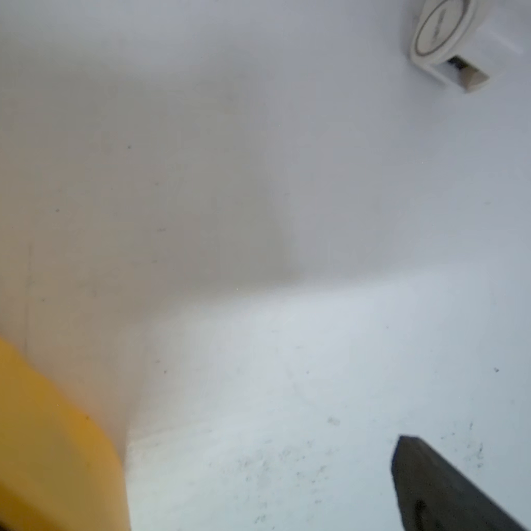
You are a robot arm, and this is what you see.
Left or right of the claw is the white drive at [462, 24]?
Confirmed: right.
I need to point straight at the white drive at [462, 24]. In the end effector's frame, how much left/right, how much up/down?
Move 0.085 m to the right and 0.102 m up.
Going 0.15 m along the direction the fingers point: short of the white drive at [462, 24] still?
Nope
